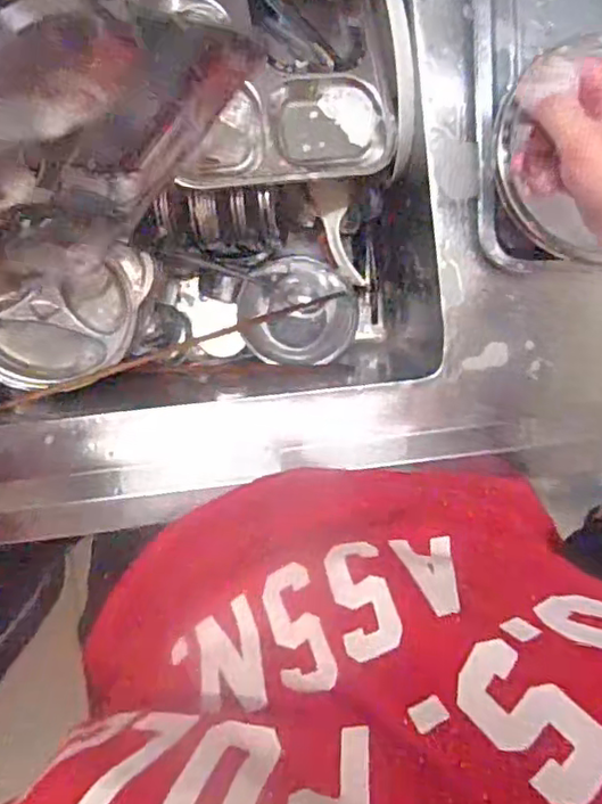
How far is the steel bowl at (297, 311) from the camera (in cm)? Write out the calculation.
Endpoints: (236, 311), (359, 311)
Actual size ≈ 14.4 cm
Size in the image = 359 - 236 = 123 px
Focal length ≈ 690 px
Depth = focal length · actual size / size in the image = 690 · 14.4 / 123 = 80.8 cm
